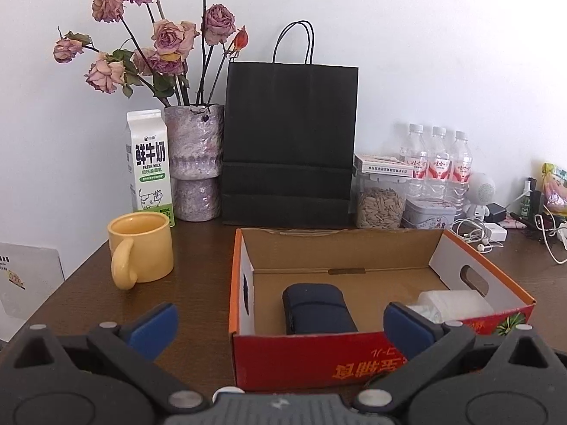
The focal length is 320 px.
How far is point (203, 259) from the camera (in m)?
0.51
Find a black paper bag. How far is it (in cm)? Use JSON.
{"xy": [288, 144], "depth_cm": 60.4}
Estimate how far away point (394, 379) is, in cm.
6.7
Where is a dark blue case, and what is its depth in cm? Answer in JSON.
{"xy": [318, 311], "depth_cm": 32.3}
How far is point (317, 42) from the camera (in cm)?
62.6
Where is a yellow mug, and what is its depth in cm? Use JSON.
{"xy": [140, 248], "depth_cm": 40.5}
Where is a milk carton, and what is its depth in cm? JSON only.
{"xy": [149, 166], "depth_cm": 56.0}
